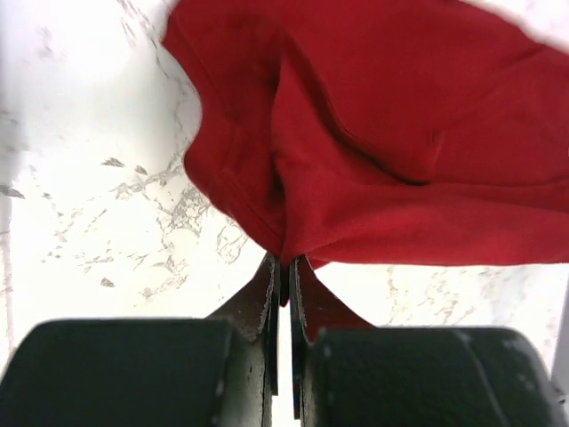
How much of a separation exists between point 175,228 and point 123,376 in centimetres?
26.5

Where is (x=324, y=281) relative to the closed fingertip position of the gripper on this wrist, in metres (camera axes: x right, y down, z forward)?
(0.038, 0.051, 0.215)

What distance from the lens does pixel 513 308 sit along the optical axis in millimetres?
552

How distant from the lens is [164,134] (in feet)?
0.890

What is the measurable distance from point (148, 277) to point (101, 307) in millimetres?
40

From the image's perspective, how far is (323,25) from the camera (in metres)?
0.269

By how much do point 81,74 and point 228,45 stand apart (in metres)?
0.105

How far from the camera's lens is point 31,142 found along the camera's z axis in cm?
23.2

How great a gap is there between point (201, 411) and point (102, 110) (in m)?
0.270

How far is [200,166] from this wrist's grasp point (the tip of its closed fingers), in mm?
99

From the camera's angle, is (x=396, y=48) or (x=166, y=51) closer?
(x=166, y=51)

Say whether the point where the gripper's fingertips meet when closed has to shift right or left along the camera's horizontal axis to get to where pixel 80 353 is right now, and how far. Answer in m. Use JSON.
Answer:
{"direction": "left", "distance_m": 0.018}

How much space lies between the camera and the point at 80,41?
0.238 metres

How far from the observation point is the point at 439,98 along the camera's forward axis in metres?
0.292

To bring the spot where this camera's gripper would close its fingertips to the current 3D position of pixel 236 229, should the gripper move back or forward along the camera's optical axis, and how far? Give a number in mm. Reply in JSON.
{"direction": "forward", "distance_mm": 161}

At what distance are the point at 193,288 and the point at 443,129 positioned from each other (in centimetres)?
25.3

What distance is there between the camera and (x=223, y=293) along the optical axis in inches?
12.29

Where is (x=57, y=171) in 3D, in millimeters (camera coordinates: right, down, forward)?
(-163, -31, 241)

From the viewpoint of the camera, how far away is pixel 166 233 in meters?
0.282

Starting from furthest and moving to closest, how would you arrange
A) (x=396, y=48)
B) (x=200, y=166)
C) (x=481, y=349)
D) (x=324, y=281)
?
(x=324, y=281) → (x=396, y=48) → (x=200, y=166) → (x=481, y=349)

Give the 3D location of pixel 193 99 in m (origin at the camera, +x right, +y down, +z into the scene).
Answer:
(-0.077, -0.093, 0.279)

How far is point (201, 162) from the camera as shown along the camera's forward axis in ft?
0.710

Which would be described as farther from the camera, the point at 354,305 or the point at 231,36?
the point at 354,305

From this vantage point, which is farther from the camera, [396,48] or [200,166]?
[396,48]

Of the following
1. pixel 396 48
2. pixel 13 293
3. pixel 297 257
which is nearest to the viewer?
pixel 297 257

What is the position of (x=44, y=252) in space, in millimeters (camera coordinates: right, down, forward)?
(-174, 26, 244)

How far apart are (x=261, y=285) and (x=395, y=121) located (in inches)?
8.91
